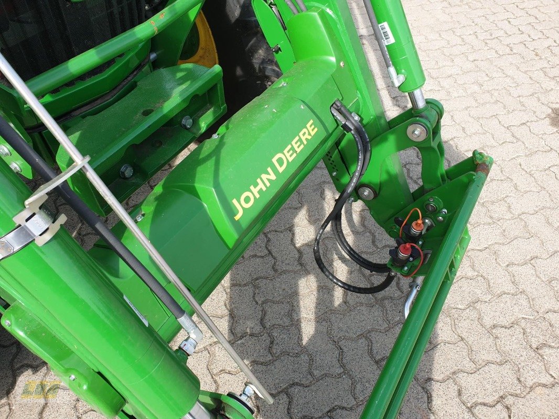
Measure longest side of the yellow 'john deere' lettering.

0.28m

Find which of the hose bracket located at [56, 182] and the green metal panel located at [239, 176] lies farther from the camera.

The green metal panel

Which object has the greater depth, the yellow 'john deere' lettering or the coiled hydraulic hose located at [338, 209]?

The coiled hydraulic hose

